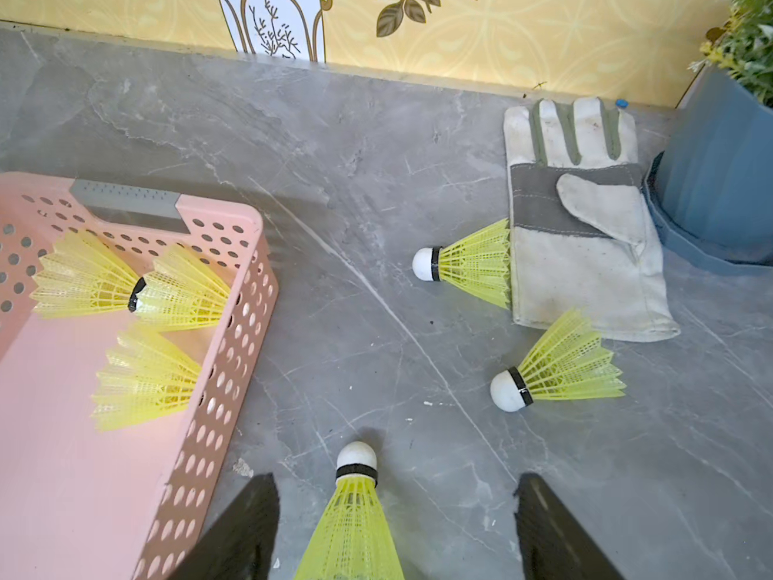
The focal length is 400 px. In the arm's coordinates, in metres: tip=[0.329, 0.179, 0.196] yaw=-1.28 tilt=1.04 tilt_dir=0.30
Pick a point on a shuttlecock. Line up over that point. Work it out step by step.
Shuttlecock: pixel (353, 543)
Spot straight below the gripper: (393, 526)
Error right in the image: about -0.023 m
Error up in the image: about -0.009 m
Image right, in the arm's axes = (cos(yaw), sin(yaw)) = (cos(-1.28), sin(-1.28)) = (0.287, -0.958)
Image up, in the arm's axes = (-sin(yaw), cos(yaw)) = (0.958, 0.287)
Move = error right * image right + error up * image up = -0.023 * (0.287, -0.958) + (-0.009) * (0.958, 0.287) = (-0.015, 0.019) m
Goal = tip + move = (0.329, 0.179) + (-0.015, 0.019) = (0.314, 0.198) m
Distance to move = sqrt((-0.015)^2 + 0.019^2) = 0.024 m
Lined up already (within 0.02 m)? 0.024 >= 0.02, so no
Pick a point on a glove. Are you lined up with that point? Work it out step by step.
Glove: pixel (580, 243)
Spot straight below the gripper: (393, 526)
Error right in the image: about 0.168 m
Error up in the image: about 0.206 m
Image right, in the arm's axes = (cos(yaw), sin(yaw)) = (cos(-1.28), sin(-1.28)) = (0.287, -0.958)
Image up, in the arm's axes = (-sin(yaw), cos(yaw)) = (0.958, 0.287)
Move = error right * image right + error up * image up = 0.168 * (0.287, -0.958) + 0.206 * (0.958, 0.287) = (0.246, -0.102) m
Goal = tip + move = (0.329, 0.179) + (0.246, -0.102) = (0.575, 0.077) m
Distance to move = sqrt(0.246^2 + (-0.102)^2) = 0.266 m
Lined up (within 0.02 m)? 0.266 >= 0.02, so no
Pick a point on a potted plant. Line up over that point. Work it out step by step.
Potted plant: pixel (739, 188)
Spot straight below the gripper: (393, 526)
Error right in the image: about 0.258 m
Error up in the image: about 0.203 m
Image right, in the arm's axes = (cos(yaw), sin(yaw)) = (cos(-1.28), sin(-1.28)) = (0.287, -0.958)
Image up, in the arm's axes = (-sin(yaw), cos(yaw)) = (0.958, 0.287)
Move = error right * image right + error up * image up = 0.258 * (0.287, -0.958) + 0.203 * (0.958, 0.287) = (0.269, -0.189) m
Goal = tip + move = (0.329, 0.179) + (0.269, -0.189) = (0.598, -0.010) m
Distance to move = sqrt(0.269^2 + (-0.189)^2) = 0.329 m
Lined up already (within 0.02 m)? 0.329 >= 0.02, so no
